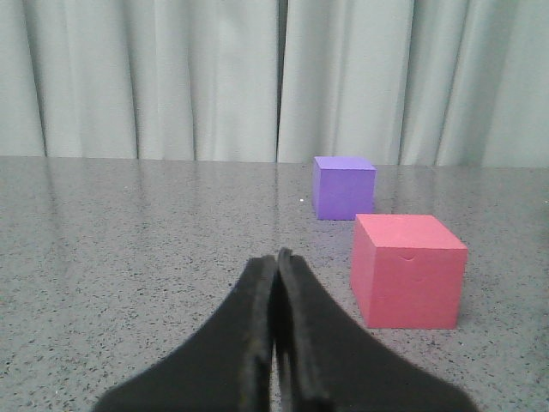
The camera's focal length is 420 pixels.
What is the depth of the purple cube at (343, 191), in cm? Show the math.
True size ≈ 7.3 cm
Endpoints: (343, 219), (345, 157)
Size in the image = sqrt((345 - 343)^2 + (219 - 157)^2) = 62 px
Depth = focal length * true size / size in the image = 420 * 7.3 / 62 = 49.5 cm
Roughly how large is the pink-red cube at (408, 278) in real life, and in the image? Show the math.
True size ≈ 8.2 cm
Endpoints: (407, 328), (410, 215)
Size in the image = sqrt((410 - 407)^2 + (328 - 215)^2) = 113 px
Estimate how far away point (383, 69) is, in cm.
66.2
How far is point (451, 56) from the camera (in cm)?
65.1
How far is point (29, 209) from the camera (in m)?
0.49
